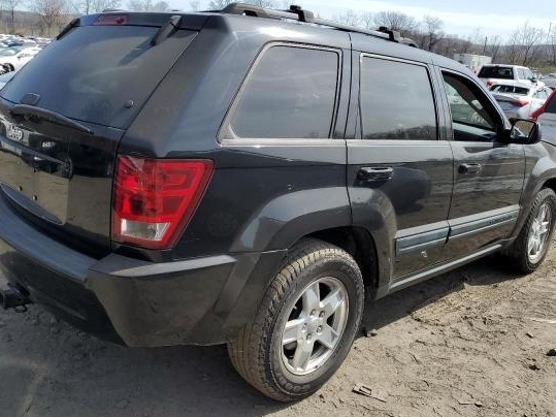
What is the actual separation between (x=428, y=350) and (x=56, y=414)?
2.22m

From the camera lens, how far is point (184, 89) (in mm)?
2152

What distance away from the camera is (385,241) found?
2.98m

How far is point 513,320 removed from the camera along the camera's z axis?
3.92 metres

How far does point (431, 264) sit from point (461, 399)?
91 centimetres

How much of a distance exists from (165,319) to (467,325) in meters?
2.46

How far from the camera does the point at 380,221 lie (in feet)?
9.46

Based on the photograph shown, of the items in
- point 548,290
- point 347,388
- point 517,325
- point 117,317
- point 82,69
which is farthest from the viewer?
point 548,290

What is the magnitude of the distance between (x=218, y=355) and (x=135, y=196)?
56.5 inches

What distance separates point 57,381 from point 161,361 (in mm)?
563

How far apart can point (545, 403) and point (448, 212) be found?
1.23 meters

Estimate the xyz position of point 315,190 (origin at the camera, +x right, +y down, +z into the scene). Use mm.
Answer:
(177, -87, 2510)

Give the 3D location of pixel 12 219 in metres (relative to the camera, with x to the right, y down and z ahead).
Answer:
(-1.35, 0.06, 2.67)

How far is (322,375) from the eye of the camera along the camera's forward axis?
2.84m

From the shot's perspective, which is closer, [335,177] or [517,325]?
[335,177]

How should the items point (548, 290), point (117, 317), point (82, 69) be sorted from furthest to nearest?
point (548, 290), point (82, 69), point (117, 317)

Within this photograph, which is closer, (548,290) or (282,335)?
(282,335)

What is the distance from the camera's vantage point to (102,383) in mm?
2795

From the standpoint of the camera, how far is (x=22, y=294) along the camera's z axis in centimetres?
261

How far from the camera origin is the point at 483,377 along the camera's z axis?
316cm

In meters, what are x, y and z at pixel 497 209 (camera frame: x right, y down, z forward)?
(1.67, 0.00, 4.02)

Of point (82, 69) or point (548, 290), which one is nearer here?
point (82, 69)

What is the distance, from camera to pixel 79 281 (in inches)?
85.0
